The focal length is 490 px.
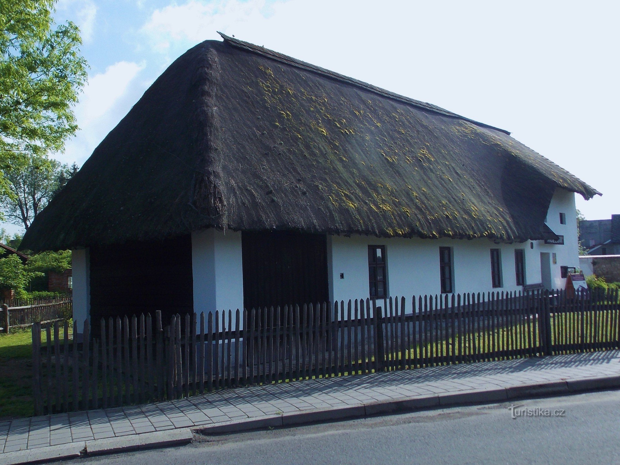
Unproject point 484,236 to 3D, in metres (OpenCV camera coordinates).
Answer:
(4.95, 0.10, 13.92)

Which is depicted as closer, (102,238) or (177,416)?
(177,416)

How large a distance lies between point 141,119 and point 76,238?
394 centimetres

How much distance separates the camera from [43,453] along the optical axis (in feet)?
16.8

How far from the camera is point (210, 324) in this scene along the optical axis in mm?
7278

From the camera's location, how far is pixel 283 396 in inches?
281

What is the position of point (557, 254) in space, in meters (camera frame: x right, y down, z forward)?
(10.13, 0.91, 20.09)

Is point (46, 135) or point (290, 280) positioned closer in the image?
point (290, 280)

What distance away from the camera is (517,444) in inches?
209

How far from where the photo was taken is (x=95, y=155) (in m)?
13.1

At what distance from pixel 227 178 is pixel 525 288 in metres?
12.8

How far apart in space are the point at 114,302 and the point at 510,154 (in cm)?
1606

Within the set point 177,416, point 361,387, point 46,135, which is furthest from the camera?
point 46,135

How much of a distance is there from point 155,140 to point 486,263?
35.5ft

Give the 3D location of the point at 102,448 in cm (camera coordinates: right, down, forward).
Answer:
(-224, 232, 526)

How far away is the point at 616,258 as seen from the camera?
28341mm

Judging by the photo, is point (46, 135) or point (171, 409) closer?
point (171, 409)

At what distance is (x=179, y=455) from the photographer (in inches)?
205

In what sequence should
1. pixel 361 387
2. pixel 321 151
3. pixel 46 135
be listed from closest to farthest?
pixel 361 387 → pixel 321 151 → pixel 46 135

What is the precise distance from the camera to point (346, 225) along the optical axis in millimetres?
10213

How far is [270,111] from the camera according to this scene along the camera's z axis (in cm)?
1229

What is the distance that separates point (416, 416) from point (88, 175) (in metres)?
9.79

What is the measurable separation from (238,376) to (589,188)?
19.6 m
